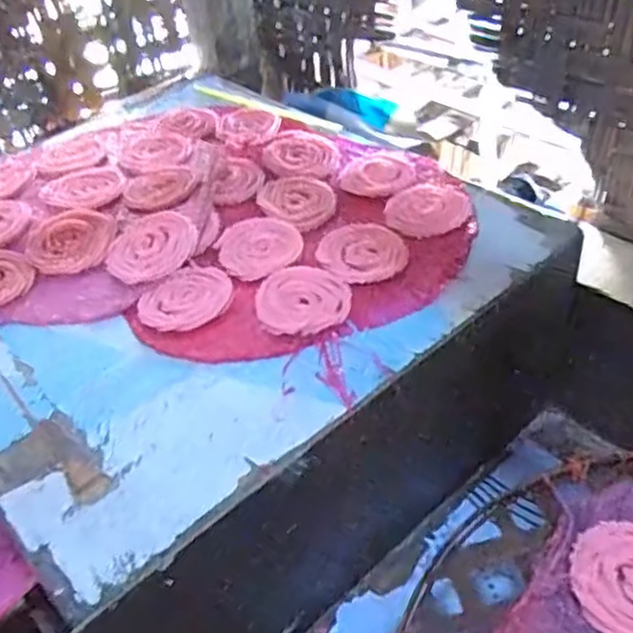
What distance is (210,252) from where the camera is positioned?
2.130 feet

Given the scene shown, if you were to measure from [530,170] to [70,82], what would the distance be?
71.4 centimetres

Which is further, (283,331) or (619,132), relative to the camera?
(619,132)

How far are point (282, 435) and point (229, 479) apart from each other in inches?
1.92

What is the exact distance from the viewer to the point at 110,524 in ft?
1.465

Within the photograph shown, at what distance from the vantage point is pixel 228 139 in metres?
0.809

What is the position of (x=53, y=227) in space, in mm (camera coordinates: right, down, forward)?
(-256, -87, 674)

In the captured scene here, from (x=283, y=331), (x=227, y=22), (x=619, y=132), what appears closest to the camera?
(x=283, y=331)

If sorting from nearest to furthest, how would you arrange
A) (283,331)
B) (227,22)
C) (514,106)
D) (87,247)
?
(283,331), (87,247), (514,106), (227,22)

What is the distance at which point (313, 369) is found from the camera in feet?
1.754

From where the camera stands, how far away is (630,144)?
2.632ft

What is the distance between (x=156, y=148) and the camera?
0.794 m

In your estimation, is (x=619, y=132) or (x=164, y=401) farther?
(x=619, y=132)

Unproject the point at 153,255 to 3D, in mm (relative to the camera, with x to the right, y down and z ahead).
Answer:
(-151, -56, 643)

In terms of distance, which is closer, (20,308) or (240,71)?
(20,308)

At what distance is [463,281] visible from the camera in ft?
1.962

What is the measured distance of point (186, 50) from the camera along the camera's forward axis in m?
1.187

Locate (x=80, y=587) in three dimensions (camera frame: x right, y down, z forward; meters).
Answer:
(-0.139, 0.160, 0.414)

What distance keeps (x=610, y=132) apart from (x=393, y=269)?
37.9 centimetres

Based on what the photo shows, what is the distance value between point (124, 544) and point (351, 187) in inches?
16.76

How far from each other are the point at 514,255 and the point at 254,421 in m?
0.280

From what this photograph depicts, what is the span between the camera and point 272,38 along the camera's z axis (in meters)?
1.177

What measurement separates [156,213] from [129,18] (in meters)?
0.591
